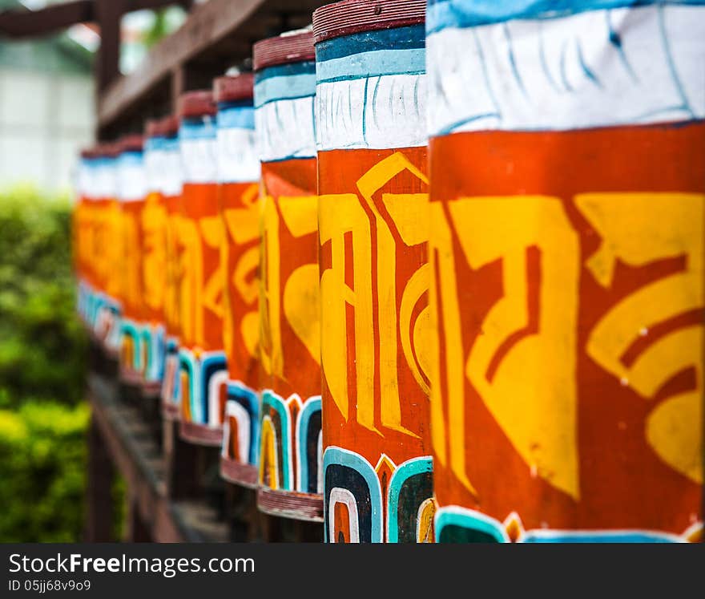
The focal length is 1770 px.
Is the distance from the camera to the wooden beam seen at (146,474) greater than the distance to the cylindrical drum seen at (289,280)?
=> yes
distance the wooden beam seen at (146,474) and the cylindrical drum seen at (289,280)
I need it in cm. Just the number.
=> 173.2
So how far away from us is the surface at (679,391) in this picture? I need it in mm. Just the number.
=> 1380
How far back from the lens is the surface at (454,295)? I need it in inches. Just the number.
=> 57.0
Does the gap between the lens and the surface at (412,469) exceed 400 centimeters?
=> no
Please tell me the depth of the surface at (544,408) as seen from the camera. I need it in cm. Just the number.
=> 140.2
